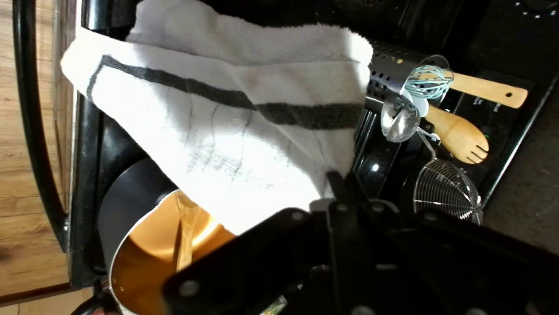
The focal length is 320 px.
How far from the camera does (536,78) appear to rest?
0.51 m

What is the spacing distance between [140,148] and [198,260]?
42.1 cm

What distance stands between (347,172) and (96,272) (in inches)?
20.33

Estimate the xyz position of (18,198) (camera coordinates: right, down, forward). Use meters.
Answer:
(-1.050, 0.161, 1.280)

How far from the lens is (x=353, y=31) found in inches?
24.06

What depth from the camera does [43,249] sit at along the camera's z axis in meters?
1.43

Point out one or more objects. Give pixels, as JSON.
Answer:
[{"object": "towel", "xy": [227, 127]}]

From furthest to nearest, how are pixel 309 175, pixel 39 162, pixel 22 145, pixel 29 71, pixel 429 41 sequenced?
pixel 22 145
pixel 429 41
pixel 39 162
pixel 29 71
pixel 309 175

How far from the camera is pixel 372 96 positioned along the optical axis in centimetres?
53.1

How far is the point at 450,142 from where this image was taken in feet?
1.61

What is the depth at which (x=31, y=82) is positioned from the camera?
0.42 metres

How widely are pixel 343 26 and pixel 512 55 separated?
288 millimetres

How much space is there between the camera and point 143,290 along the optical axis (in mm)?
458

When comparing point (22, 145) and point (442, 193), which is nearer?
point (442, 193)

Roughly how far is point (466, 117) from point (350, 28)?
267mm

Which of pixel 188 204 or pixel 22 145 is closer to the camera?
pixel 188 204

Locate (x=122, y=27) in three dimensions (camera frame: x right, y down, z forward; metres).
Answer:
(-0.194, -0.158, 0.390)

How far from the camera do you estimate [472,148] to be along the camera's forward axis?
1.569 ft
